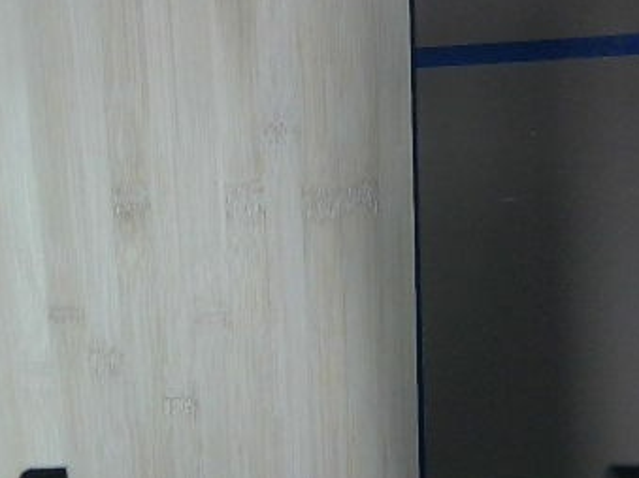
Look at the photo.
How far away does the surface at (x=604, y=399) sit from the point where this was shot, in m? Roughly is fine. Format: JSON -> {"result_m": 0.47}
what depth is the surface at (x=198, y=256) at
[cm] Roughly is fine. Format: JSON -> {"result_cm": 44}
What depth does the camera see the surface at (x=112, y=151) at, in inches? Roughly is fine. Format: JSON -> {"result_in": 17}
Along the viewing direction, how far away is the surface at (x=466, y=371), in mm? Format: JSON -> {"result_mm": 468}
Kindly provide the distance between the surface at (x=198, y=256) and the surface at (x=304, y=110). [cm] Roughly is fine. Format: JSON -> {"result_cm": 9}
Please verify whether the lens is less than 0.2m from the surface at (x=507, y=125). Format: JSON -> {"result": false}
